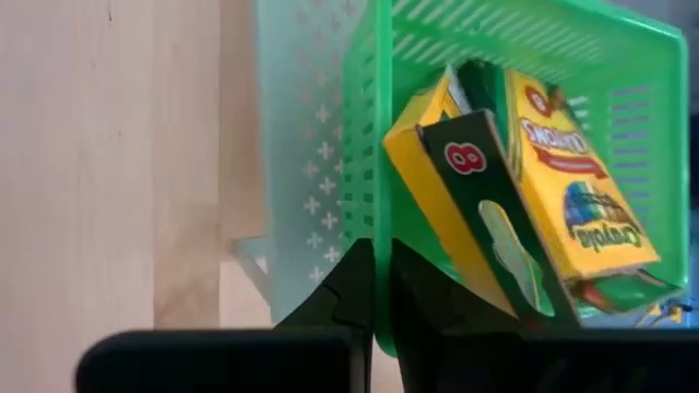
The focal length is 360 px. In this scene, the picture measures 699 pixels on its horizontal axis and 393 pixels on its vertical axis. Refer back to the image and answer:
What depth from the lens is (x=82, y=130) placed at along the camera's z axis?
245 mm

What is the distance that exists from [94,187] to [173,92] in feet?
0.29

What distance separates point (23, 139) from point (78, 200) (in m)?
0.05

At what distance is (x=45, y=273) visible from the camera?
241 mm

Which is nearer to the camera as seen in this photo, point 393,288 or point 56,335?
point 393,288

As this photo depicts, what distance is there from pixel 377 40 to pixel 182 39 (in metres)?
0.22

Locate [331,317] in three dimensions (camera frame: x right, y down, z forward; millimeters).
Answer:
(-3, 21, 61)

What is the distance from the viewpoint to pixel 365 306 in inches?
2.58

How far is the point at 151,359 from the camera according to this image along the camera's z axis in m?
0.04

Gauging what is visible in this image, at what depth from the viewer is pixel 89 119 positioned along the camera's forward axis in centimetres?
24.6

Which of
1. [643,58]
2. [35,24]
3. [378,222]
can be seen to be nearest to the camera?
[378,222]

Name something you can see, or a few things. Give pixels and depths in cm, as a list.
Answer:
- green tray (524, 44): 15.9 cm

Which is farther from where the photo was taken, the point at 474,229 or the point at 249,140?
the point at 249,140

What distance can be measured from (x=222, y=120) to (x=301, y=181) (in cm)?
16.1

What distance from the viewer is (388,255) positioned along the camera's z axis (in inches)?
3.73

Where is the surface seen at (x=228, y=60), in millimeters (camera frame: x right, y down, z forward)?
(-95, -108, 283)

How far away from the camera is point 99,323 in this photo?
0.838 ft

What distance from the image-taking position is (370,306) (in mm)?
67
